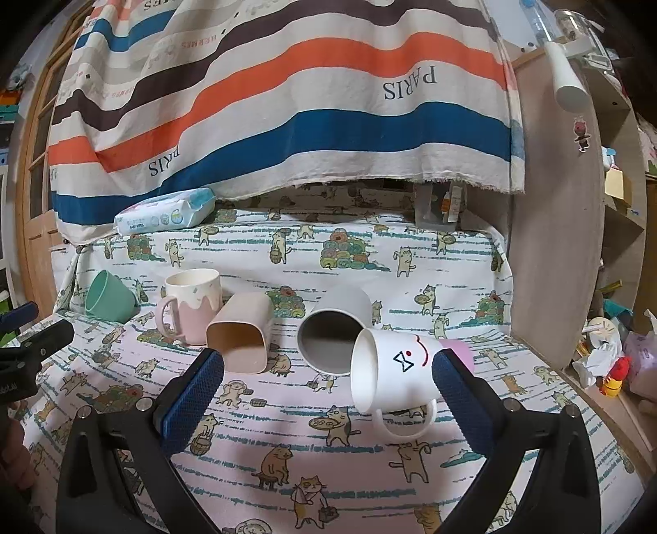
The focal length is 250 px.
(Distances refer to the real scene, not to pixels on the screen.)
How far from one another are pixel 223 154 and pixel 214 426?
0.422m

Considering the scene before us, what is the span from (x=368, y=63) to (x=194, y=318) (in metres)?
0.466

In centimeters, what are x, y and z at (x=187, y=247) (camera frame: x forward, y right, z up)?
(37.7, -23.9, 5.0)

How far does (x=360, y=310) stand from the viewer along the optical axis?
27.4 centimetres

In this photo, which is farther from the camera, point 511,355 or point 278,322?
point 278,322

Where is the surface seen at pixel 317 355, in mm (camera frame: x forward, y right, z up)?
(295, -13, -94)

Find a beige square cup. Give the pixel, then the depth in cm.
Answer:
(240, 330), 30.7 cm

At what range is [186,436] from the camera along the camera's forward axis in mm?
64

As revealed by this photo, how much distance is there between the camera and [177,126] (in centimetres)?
39.6

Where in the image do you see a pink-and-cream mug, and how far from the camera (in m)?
[191,305], 0.288 m

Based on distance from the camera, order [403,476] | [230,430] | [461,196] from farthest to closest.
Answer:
[461,196]
[230,430]
[403,476]

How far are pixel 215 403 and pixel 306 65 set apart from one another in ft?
1.499

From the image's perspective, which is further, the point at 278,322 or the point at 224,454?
the point at 278,322

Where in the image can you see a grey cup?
[333, 330]

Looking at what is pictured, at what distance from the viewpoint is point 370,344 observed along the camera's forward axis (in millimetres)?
221

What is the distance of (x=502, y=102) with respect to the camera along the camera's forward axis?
261 mm

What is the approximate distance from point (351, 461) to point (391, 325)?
0.884 feet

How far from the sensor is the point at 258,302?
1.020ft

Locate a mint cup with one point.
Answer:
(109, 296)

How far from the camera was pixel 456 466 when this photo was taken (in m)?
0.141

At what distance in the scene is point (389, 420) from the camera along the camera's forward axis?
0.658ft
